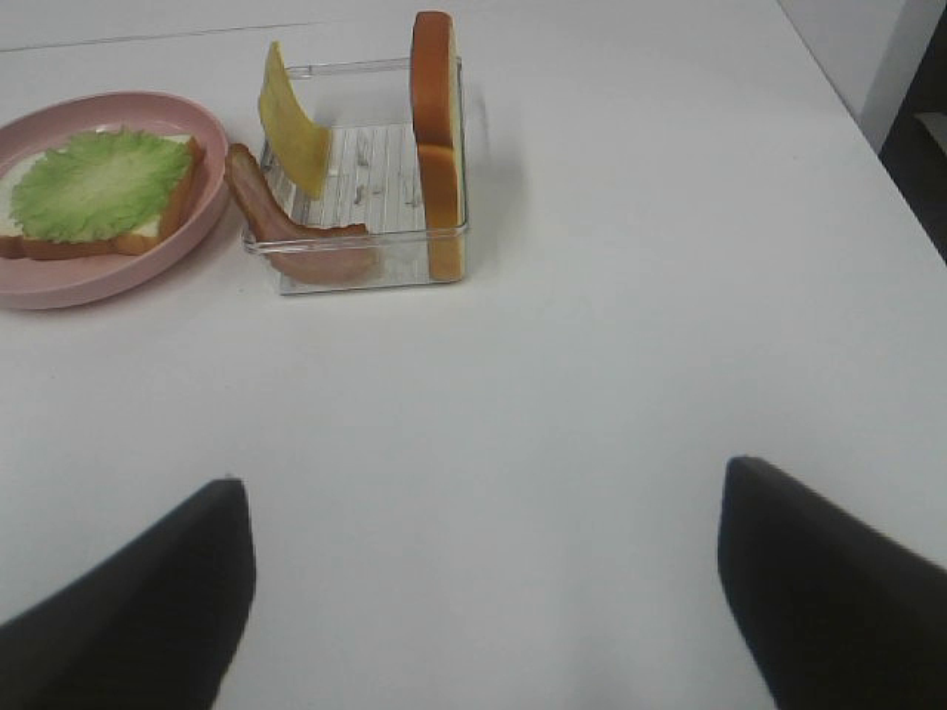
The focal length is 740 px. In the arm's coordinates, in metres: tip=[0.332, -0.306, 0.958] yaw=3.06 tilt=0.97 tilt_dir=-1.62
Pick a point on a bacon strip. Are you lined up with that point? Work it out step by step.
Bacon strip: pixel (289, 230)
Going straight down, the gripper lands: below the image
Error right in the image ~ -0.110 m
Error up in the image ~ 0.249 m
Image right, in the arm's axes = (cos(yaw), sin(yaw)) = (cos(3.06), sin(3.06)) = (-0.997, 0.082)
Image up, in the arm's axes = (-sin(yaw), cos(yaw)) = (-0.082, -0.997)
Move = error right * image right + error up * image up = -0.110 * (-0.997, 0.082) + 0.249 * (-0.082, -0.997) = (0.089, -0.257) m
Goal = tip + move = (0.332, -0.306) + (0.089, -0.257) = (0.421, -0.563) m
Distance to move = sqrt(0.089**2 + (-0.257)**2) = 0.272 m
Lined up (within 0.02 m)? 0.272 >= 0.02, so no
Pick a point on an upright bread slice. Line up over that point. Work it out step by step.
Upright bread slice: pixel (434, 135)
Going straight down, the gripper lands: below the image
Error right in the image ~ -0.021 m
Error up in the image ~ 0.260 m
Image right, in the arm's axes = (cos(yaw), sin(yaw)) = (cos(3.06), sin(3.06)) = (-0.997, 0.082)
Image up, in the arm's axes = (-sin(yaw), cos(yaw)) = (-0.082, -0.997)
Move = error right * image right + error up * image up = -0.021 * (-0.997, 0.082) + 0.260 * (-0.082, -0.997) = (0.000, -0.261) m
Goal = tip + move = (0.332, -0.306) + (0.000, -0.261) = (0.332, -0.567) m
Distance to move = sqrt(0.000**2 + (-0.261)**2) = 0.261 m
Lined up before the move (within 0.02 m)? 0.261 >= 0.02, so no
